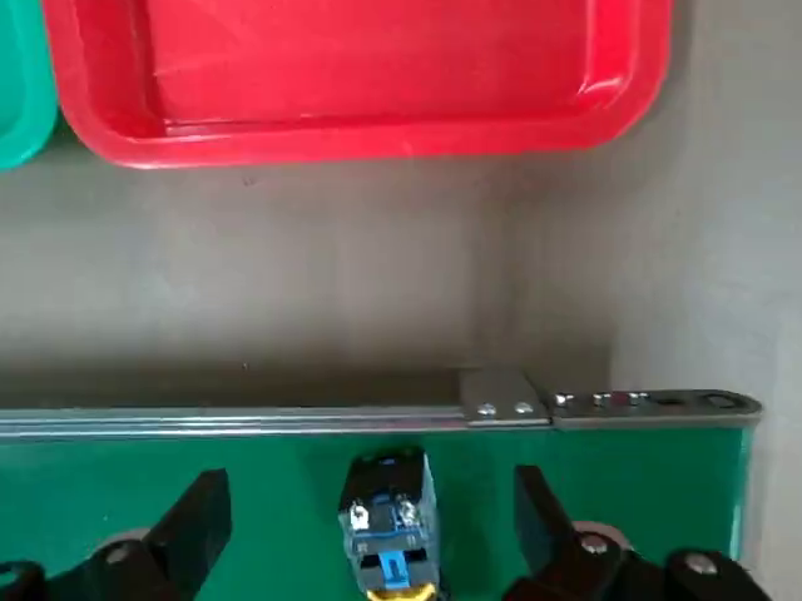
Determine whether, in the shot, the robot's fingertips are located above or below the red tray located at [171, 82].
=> Below.
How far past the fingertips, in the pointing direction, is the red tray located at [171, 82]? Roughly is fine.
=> 0.10 m.
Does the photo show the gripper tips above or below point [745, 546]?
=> Above.
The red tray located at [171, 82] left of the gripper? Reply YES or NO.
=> YES.
